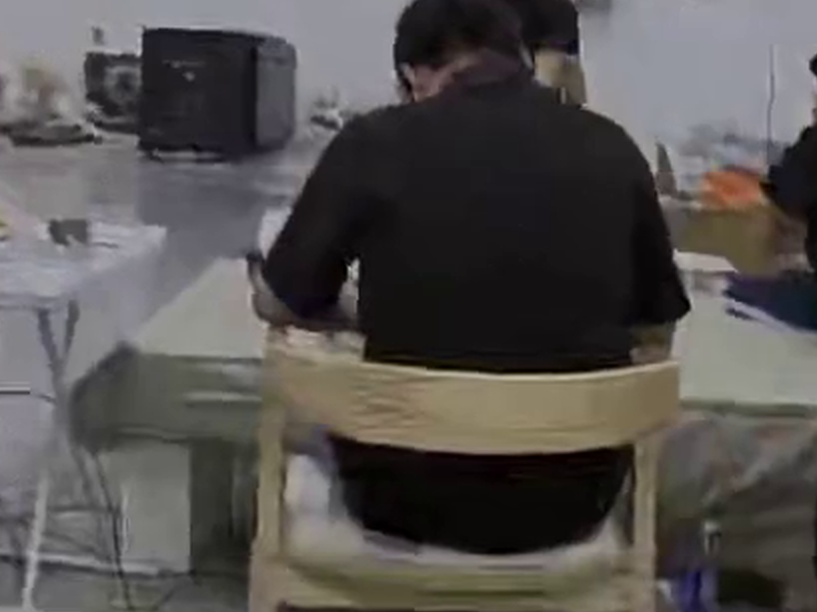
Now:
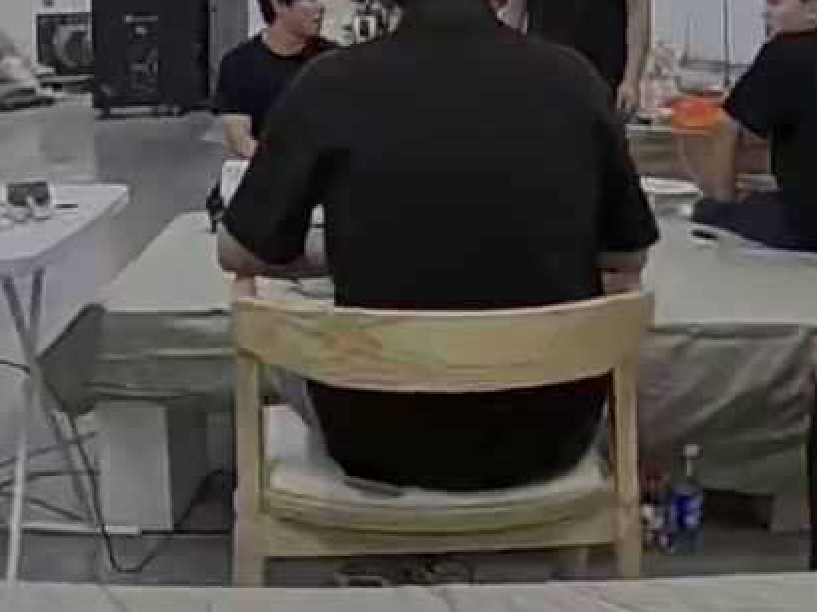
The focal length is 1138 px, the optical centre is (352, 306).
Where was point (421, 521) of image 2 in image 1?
[436, 579]
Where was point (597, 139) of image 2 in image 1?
[636, 209]
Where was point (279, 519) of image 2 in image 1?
[295, 568]
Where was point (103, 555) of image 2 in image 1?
[118, 592]
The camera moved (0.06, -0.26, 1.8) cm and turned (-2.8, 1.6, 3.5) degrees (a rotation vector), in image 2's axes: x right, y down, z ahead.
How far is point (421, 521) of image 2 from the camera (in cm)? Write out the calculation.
Match in image 1: (436, 579)
Lens distortion: small
Corrected for the turn = (436, 579) rotated by (2.8, -1.6, -3.5) degrees = (418, 516)
Disparity in y = 516 - 521 = -5 px, too small to triangulate
Estimated depth ~ 142.9 cm
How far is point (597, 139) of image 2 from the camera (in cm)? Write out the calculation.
Match in image 1: (636, 209)
Lens distortion: small
Corrected for the turn = (636, 209) rotated by (2.8, -1.6, -3.5) degrees = (596, 137)
Disparity in y = 137 - 139 = -2 px, too small to triangulate
Estimated depth ~ 145.6 cm
